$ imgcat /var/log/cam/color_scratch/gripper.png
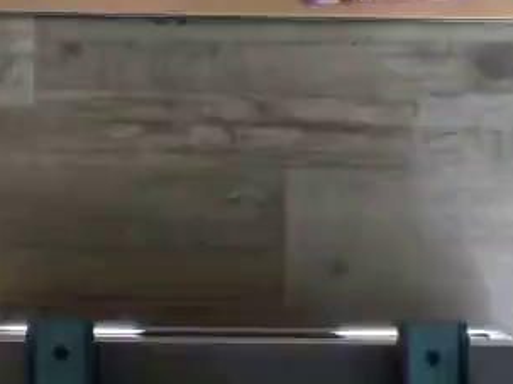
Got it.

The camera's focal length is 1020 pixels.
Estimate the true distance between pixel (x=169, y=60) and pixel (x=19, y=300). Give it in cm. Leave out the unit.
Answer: 27.6
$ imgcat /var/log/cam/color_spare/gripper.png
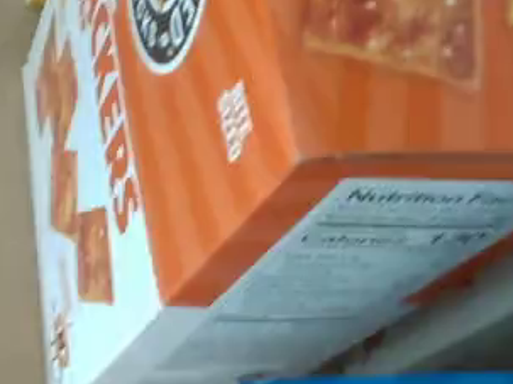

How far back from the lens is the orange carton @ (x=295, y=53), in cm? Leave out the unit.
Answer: 17.5
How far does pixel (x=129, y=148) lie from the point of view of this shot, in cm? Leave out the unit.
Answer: 24.9
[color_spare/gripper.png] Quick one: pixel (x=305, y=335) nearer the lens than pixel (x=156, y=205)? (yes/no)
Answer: no
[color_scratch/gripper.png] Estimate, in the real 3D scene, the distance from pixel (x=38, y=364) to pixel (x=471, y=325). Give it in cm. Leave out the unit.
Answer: 50.2
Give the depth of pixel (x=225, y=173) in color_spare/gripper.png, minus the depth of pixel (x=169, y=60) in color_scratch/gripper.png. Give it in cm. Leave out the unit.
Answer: -79.1
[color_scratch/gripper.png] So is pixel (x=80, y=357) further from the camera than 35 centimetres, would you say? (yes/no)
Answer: yes
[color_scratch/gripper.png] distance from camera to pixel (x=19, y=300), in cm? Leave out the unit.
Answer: 98.0
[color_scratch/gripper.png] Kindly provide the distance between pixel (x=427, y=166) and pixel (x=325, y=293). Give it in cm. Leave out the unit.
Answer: 15.6
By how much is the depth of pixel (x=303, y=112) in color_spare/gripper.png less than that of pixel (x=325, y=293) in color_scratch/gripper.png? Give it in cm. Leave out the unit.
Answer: 82.5
